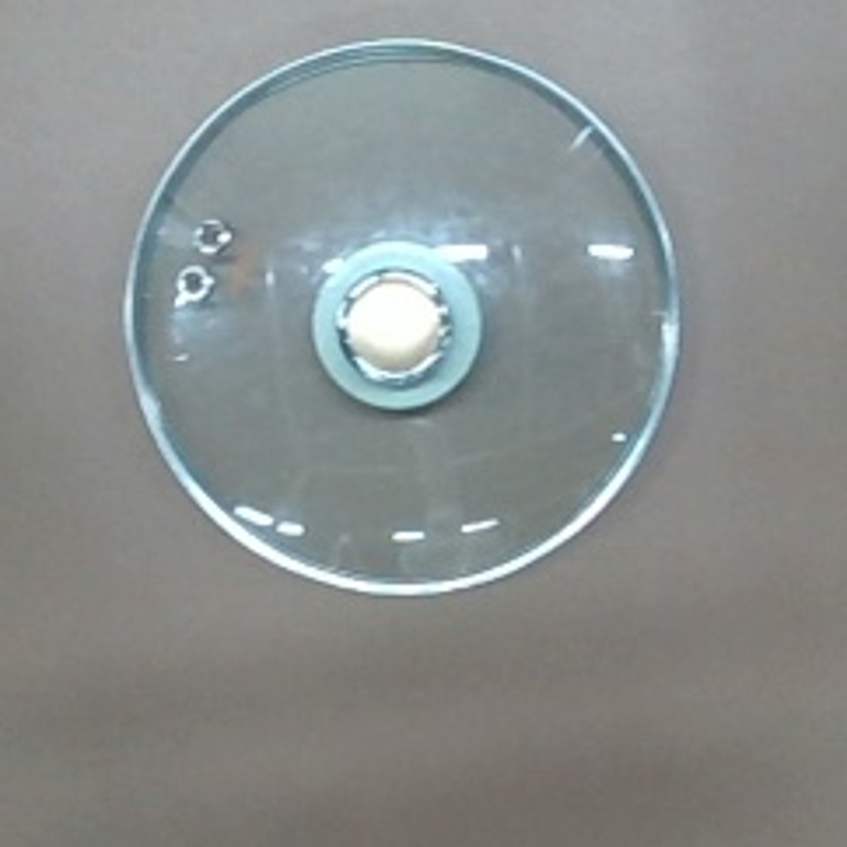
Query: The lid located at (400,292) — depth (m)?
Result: 0.553 m
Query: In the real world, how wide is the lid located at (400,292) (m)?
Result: 0.239 m
